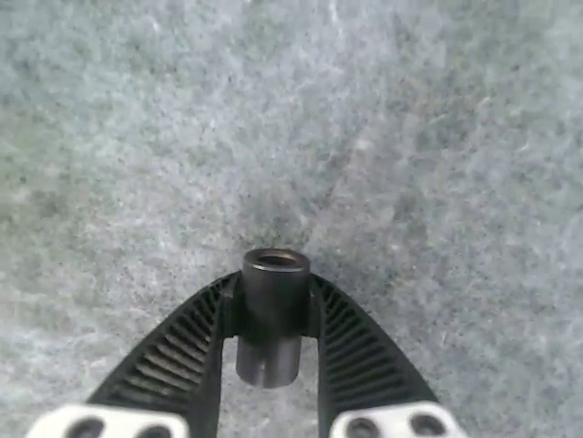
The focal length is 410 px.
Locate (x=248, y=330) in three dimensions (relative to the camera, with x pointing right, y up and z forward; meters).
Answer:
(-0.014, -0.030, 0.110)

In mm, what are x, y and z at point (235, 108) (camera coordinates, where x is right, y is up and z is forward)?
(-18, 31, 113)

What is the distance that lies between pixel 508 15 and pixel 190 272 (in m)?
0.114

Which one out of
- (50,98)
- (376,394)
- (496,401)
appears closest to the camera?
(376,394)

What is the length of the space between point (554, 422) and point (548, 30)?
0.400ft

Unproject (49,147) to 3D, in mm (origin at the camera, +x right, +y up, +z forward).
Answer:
(-69, 20, 113)

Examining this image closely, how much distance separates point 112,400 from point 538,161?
0.122 m

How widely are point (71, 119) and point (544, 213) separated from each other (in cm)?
13.7

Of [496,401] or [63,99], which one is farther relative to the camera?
[496,401]

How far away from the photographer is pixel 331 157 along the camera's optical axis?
0.116m

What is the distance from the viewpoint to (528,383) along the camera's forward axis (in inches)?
5.21

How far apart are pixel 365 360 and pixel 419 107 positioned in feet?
0.227

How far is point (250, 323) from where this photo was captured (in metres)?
0.109

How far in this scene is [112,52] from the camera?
0.110m

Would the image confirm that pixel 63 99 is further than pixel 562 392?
No

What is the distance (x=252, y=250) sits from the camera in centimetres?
11.6

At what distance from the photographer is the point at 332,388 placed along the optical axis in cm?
8.3

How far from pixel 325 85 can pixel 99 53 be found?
0.200ft

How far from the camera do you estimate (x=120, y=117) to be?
113mm

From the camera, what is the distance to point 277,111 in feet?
0.373

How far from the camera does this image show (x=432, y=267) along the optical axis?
0.403 ft

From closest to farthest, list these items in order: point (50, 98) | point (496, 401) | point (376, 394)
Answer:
1. point (376, 394)
2. point (50, 98)
3. point (496, 401)
